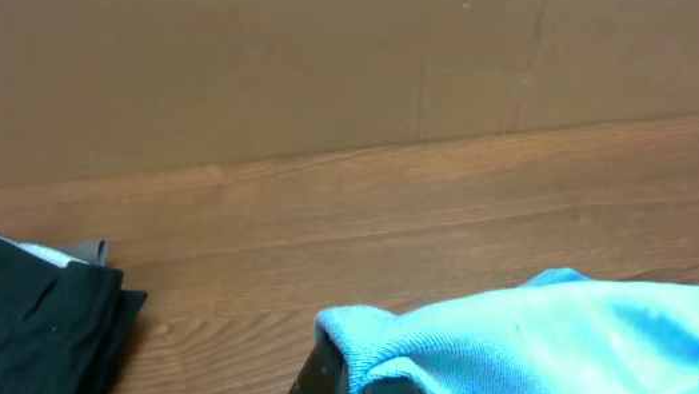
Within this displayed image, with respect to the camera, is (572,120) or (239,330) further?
(572,120)

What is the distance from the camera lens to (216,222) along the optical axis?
0.557m

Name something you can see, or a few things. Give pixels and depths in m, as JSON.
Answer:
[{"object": "plain brown board wall", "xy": [331, 55], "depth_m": 0.533}]

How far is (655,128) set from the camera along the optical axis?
0.630 m

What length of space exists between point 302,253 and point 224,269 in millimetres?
91

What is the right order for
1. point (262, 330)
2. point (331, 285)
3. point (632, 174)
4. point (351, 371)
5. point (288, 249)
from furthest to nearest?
point (632, 174) → point (288, 249) → point (331, 285) → point (262, 330) → point (351, 371)

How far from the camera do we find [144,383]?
41.7cm

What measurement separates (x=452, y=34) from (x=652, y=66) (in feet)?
0.987

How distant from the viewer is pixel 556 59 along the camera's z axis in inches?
22.32

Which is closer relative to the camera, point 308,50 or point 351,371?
point 351,371

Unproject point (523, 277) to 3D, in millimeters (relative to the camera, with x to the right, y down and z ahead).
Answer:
(191, 88, 472)

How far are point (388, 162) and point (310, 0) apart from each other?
23.9 cm

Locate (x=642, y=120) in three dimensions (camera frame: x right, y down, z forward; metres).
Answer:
(0.447, -0.116, 0.645)

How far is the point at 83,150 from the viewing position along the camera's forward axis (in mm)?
596

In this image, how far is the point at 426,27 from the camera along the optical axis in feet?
1.707

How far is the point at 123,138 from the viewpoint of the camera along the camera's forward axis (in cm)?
58.8

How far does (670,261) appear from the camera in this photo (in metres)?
0.472

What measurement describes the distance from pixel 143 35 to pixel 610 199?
23.54 inches
